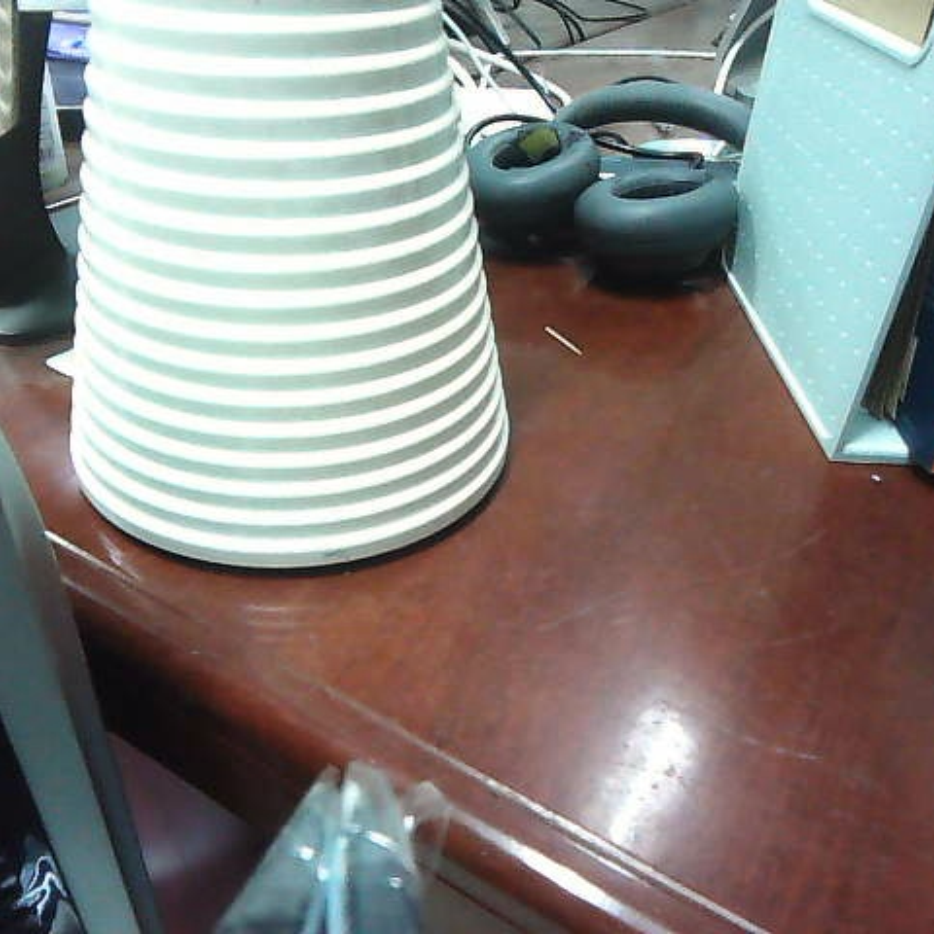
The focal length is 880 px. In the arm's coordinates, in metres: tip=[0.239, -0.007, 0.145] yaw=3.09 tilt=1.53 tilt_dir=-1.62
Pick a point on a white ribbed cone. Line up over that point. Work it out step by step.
White ribbed cone: pixel (288, 292)
Where the gripper would land: below the image
Error right in the image ≈ -0.036 m
Error up in the image ≈ 0.205 m
Image right, in the arm's axes = (cos(yaw), sin(yaw)) = (cos(3.09), sin(3.09)) = (-0.999, 0.052)
Image up, in the arm's axes = (-sin(yaw), cos(yaw)) = (-0.052, -0.999)
Move = error right * image right + error up * image up = -0.036 * (-0.999, 0.052) + 0.205 * (-0.052, -0.999) = (0.025, -0.207) m
Target = tip + move = (0.239, -0.007) + (0.025, -0.207) = (0.264, -0.214) m
Distance to move = sqrt(0.025^2 + (-0.207)^2) = 0.209 m
Already lined up (within 0.02 m)? 0.209 >= 0.02, so no
